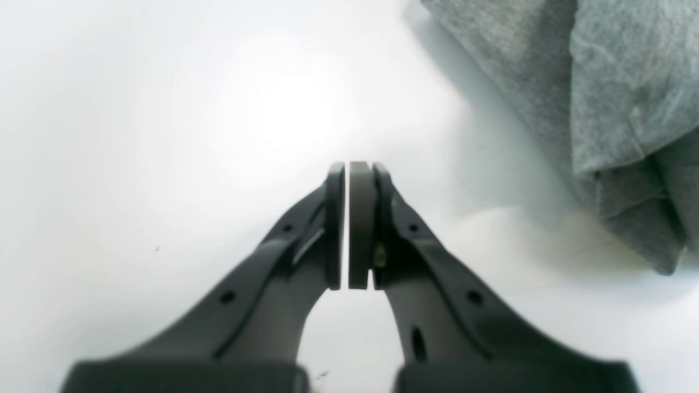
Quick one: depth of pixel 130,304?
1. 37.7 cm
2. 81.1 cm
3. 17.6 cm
3. 17.6 cm
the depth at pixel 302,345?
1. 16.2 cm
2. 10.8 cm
1. 16.2 cm
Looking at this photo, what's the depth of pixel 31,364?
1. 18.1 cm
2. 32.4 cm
1. 18.1 cm
